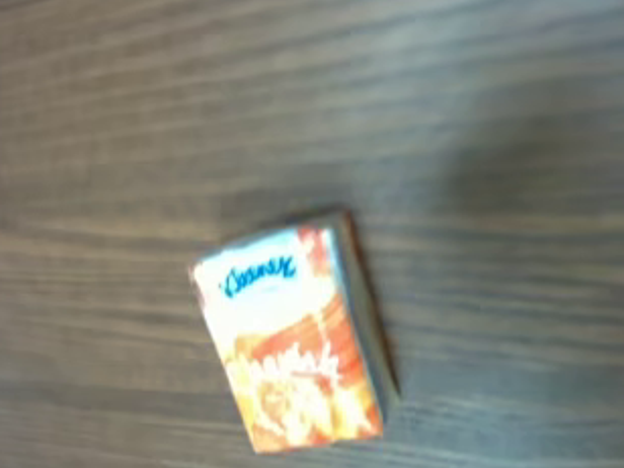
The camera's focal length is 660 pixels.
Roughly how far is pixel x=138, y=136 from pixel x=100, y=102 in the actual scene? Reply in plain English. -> They're about 0.019 m apart.
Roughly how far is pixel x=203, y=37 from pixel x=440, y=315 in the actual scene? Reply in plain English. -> They're about 0.125 m apart.
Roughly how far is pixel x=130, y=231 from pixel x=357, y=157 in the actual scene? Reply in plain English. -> They're about 0.094 m apart.
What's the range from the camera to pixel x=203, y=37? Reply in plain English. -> It's 0.227 m away.
